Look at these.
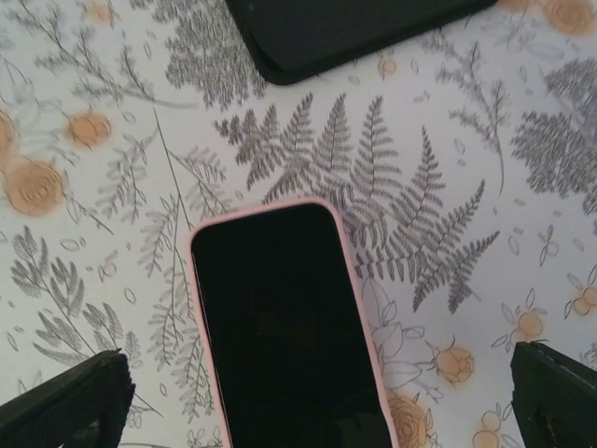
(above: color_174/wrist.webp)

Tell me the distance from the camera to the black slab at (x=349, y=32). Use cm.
about 21.4 cm

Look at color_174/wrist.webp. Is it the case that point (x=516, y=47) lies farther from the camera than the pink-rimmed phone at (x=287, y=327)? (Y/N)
Y

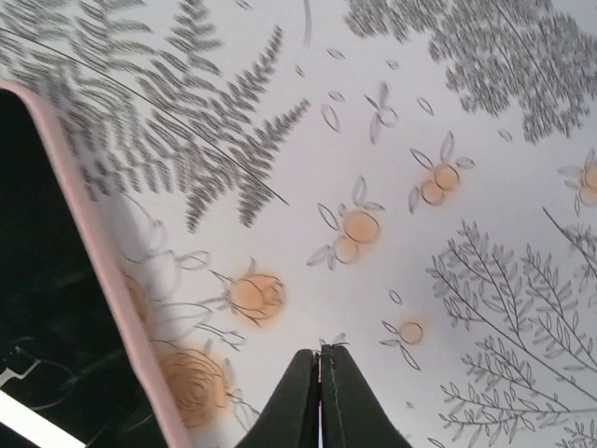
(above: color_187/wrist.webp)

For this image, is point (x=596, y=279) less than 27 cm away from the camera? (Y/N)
Y

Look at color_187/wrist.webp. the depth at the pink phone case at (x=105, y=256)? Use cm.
about 13.0 cm

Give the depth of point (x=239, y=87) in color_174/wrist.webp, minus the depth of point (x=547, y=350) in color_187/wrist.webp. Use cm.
6.8 cm

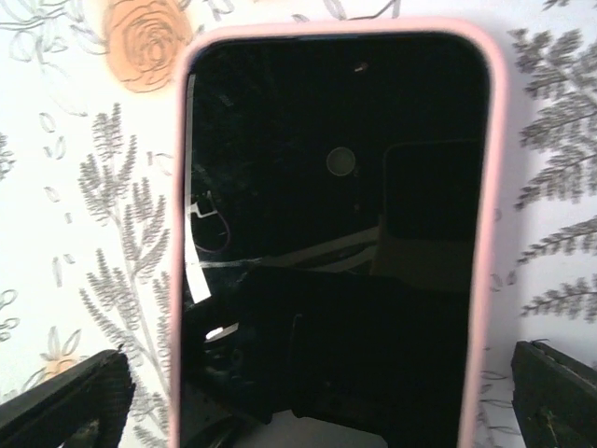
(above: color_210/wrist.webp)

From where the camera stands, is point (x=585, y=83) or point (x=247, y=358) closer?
point (x=585, y=83)

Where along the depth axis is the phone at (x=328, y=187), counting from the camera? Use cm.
about 9.8 cm

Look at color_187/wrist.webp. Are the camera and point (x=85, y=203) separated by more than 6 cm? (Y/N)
Y

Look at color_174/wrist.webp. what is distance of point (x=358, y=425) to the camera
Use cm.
about 17.7 cm

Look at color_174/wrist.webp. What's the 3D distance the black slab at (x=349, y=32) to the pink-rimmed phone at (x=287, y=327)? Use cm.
about 15.6 cm

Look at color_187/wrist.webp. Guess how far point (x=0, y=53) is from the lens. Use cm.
about 13.9 cm

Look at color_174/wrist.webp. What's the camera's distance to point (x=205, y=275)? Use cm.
about 18.6 cm

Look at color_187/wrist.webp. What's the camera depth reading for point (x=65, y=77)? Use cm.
about 14.0 cm

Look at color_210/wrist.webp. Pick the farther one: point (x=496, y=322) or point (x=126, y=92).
point (x=126, y=92)

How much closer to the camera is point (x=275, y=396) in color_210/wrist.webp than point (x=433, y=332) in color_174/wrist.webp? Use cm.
9.2 cm

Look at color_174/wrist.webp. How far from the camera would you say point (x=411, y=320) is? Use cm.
about 19.6 cm

